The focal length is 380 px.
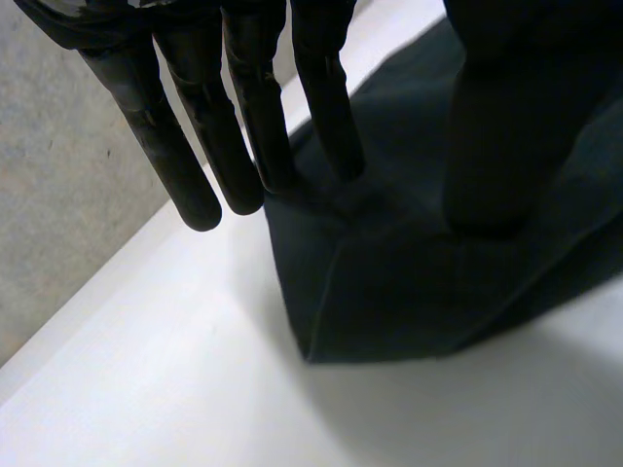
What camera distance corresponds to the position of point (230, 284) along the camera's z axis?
243 millimetres

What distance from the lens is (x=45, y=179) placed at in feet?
1.60

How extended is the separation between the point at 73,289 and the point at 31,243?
0.08m

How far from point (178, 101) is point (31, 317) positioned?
358 millimetres

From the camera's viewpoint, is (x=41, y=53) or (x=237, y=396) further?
(x=41, y=53)

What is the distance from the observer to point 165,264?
35.3 centimetres

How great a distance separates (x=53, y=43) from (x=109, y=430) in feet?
1.54

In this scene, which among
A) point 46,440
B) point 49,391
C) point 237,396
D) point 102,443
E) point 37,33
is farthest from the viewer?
point 37,33

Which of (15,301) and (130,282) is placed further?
(15,301)

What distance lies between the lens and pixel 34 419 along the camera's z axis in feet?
0.97

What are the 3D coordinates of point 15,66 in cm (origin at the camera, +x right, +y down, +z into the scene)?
(-35.2, -20.2, 44.9)

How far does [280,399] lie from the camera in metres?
0.15

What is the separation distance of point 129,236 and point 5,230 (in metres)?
0.14

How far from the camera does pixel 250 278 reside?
230mm

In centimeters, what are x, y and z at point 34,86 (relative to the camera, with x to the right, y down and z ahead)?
(-33.8, -18.4, 46.1)

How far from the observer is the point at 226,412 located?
165mm

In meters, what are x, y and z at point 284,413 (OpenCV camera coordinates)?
(-0.011, 0.067, 0.145)

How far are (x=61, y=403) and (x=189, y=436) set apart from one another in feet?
0.60

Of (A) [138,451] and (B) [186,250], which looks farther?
(B) [186,250]

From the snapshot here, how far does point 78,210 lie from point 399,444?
535 mm

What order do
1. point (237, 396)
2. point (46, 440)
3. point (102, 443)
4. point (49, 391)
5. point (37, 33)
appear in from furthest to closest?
point (37, 33)
point (49, 391)
point (46, 440)
point (102, 443)
point (237, 396)

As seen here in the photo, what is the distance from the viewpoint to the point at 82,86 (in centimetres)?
48.3

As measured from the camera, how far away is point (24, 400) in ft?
1.13
